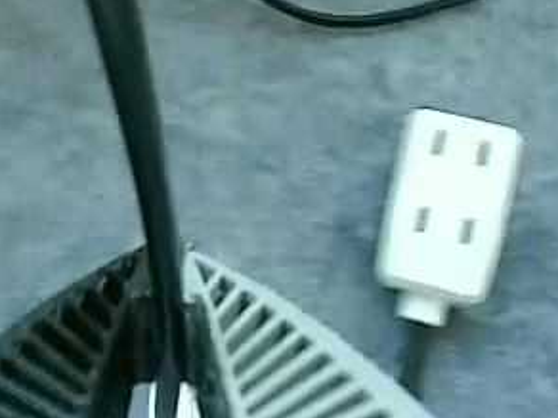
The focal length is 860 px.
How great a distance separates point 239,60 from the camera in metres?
0.262

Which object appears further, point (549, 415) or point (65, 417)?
point (549, 415)

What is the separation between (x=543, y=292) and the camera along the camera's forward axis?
0.822ft

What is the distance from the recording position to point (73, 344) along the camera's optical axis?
0.106 metres

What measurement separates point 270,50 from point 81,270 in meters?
0.087

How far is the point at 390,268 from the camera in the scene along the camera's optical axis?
232 mm

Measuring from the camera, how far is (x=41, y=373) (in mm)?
100

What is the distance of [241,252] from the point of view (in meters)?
0.251

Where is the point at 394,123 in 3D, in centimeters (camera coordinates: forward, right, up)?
(25.9, 3.4, 2.6)

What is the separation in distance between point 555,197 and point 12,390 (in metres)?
0.194

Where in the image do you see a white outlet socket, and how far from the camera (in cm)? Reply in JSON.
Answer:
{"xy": [451, 207], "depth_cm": 23.2}

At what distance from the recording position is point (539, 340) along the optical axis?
248 mm

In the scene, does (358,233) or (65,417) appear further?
(358,233)

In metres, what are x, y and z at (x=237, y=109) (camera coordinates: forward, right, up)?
(0.259, -0.012, 0.030)

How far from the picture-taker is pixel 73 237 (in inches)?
9.90
